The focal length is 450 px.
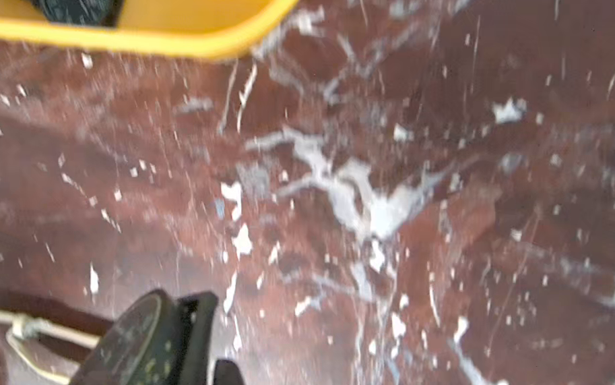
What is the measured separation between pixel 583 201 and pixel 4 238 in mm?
296

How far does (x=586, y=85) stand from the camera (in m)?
0.252

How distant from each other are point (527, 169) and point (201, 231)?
16.2 centimetres

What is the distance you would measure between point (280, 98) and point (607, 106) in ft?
0.503

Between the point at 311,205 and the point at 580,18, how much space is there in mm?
156

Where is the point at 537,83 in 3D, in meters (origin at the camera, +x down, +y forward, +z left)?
(-0.052, 0.250, -0.108)

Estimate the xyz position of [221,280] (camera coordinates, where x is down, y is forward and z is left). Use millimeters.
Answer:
(42, 242, 46)

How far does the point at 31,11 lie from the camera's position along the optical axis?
0.221m

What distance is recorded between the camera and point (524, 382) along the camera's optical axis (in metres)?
0.255

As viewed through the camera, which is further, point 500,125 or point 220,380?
point 500,125

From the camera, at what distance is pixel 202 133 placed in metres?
0.238

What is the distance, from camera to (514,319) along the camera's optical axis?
253 mm

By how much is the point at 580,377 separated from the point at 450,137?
114 mm

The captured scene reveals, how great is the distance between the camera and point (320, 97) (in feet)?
0.793

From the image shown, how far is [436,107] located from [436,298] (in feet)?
0.284

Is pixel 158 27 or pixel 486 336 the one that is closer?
pixel 158 27

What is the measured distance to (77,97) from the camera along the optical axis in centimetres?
23.1

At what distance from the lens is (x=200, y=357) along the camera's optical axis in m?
0.080

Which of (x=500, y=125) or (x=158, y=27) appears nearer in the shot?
(x=158, y=27)

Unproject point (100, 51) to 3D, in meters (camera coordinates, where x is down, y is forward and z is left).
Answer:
(-0.073, 0.231, 0.115)

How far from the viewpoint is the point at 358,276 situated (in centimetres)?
24.7
